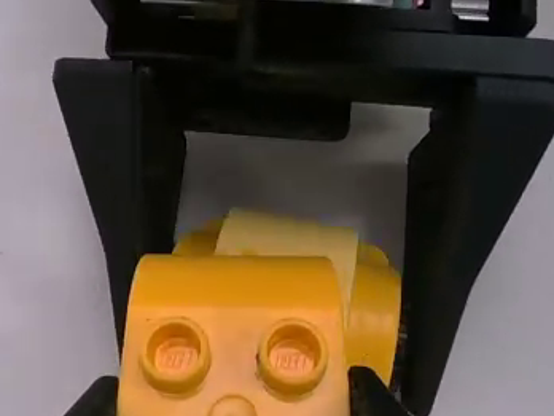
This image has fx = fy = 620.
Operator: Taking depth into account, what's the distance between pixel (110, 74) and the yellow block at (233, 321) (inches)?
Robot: Roughly 2.7 inches
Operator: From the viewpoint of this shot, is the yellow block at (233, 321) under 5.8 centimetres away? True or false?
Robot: False
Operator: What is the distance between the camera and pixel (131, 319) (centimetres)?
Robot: Roughly 9.2 centimetres
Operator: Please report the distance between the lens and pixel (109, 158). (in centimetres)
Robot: Roughly 13.8 centimetres
